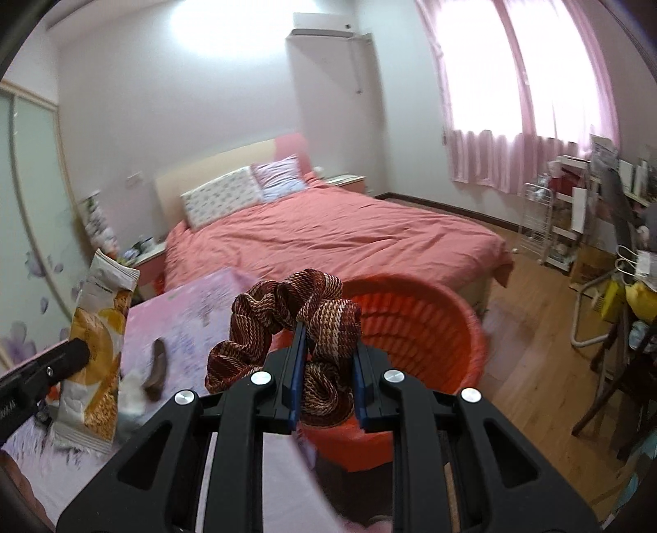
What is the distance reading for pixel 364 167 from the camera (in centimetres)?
281.1

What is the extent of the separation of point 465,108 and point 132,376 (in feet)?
8.558

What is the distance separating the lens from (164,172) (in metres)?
1.779

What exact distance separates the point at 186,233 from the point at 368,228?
1.350 m

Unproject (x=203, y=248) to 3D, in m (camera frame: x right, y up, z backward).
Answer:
(-0.755, 0.114, -1.413)

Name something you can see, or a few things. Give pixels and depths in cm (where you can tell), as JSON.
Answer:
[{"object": "red cover", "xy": [329, 234], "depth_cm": 124.4}, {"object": "chair", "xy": [616, 369]}, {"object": "brown striped scrunchie", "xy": [288, 324]}, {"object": "orange basket", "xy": [431, 328], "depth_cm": 36.8}]

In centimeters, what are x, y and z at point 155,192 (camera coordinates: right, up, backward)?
(-151.7, 65.7, -179.2)

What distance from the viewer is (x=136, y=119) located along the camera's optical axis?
144.5 centimetres

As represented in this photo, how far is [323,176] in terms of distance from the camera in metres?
2.562

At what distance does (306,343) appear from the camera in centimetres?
9.1

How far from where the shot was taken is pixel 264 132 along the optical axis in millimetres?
2112

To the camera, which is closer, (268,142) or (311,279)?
(311,279)

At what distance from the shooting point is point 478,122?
5.449 feet

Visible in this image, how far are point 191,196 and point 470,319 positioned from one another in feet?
6.912

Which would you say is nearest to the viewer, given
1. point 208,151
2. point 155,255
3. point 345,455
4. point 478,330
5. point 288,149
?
point 345,455

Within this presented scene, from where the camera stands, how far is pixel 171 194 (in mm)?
1802

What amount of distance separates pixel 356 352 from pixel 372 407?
0.88 inches

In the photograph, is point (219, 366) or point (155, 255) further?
point (155, 255)
